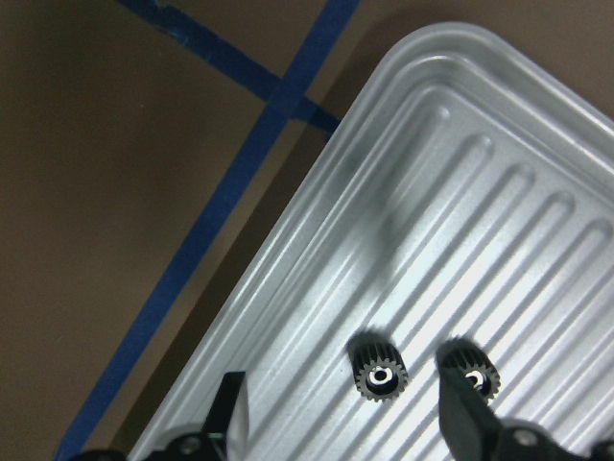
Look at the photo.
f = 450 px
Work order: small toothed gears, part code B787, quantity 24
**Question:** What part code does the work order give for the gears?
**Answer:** B787

**Question:** Tell me the distance between the camera and the surface at (83, 120).
**Answer:** I'd estimate 16.7cm.

**Question:** Give me the depth of the ribbed metal tray near (317, 250).
**Answer:** It's about 17.7cm away.

**Question:** Estimate depth: the tape crossing near (289, 95).
**Answer:** The depth is 16.4cm.

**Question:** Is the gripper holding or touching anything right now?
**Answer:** The gripper doesn't appear to be holding anything; its jaws are open over the tray.

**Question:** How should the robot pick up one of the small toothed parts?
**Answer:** Grip it gently by its sides.

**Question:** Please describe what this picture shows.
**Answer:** Two small dark gear-like parts sit in a ribbed silver tray on a brown surface marked with blue tape, with black gripper jaws at the bottom edge.

